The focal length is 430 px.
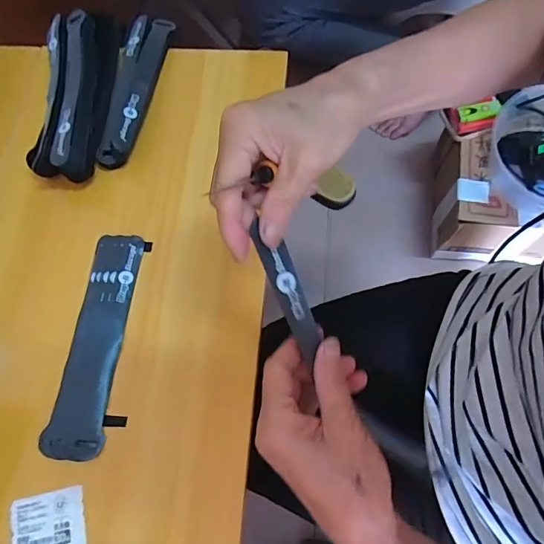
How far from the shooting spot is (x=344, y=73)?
0.824 ft

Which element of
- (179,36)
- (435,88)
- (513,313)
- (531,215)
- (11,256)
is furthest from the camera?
(179,36)

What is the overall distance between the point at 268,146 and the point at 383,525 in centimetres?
20.9

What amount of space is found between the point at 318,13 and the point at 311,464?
81.3cm

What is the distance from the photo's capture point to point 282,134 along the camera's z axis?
0.784 feet

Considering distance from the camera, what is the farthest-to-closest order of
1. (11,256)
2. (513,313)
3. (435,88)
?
1. (11,256)
2. (513,313)
3. (435,88)

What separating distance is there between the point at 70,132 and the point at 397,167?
2.261ft

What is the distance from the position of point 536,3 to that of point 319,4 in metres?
0.561

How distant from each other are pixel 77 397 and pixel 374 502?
0.268 metres

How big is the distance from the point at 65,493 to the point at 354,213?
29.83 inches

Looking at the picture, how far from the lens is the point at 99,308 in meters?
0.396

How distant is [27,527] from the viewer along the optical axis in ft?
1.135

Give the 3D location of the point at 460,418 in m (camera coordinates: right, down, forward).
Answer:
(0.165, 0.128, 0.376)

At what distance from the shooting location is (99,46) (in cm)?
46.6

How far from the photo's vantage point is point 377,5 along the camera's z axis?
0.787 meters

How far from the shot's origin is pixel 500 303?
0.390 m

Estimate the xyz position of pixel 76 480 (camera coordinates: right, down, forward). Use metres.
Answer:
(-0.161, 0.171, 0.353)

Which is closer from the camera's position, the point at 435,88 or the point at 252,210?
the point at 252,210

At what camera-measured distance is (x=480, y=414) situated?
0.359 m

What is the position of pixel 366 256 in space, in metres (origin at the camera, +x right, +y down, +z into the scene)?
(0.206, -0.033, 0.940)

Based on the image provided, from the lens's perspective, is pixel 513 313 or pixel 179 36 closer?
pixel 513 313

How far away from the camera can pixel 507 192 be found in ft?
2.567

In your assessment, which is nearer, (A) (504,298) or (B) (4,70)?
(A) (504,298)
